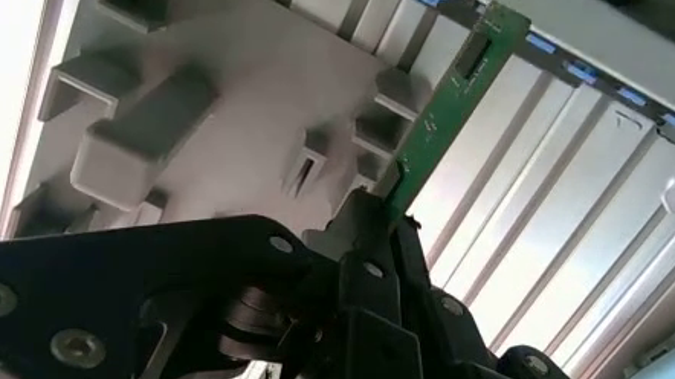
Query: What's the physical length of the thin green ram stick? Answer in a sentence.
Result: My estimate is 55 mm.
